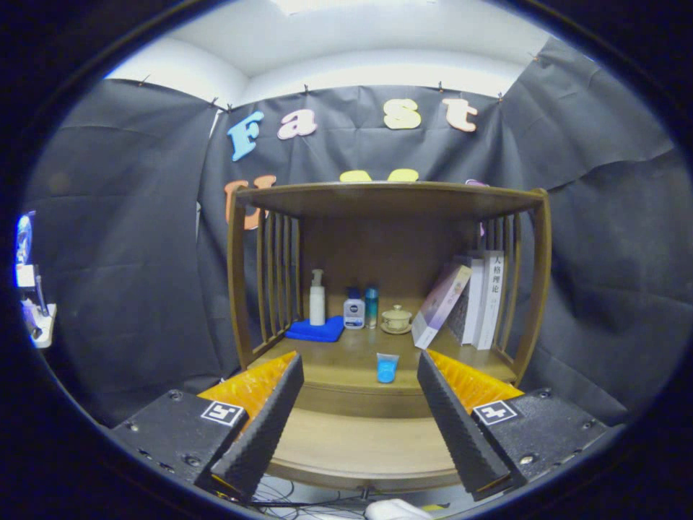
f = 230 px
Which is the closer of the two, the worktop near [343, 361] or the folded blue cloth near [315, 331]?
The worktop is in front.
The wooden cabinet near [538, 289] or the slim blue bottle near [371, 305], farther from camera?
That's the slim blue bottle.
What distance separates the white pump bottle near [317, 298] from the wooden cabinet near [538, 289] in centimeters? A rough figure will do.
Somewhere around 55 cm.
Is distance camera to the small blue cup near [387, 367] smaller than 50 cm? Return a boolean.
True
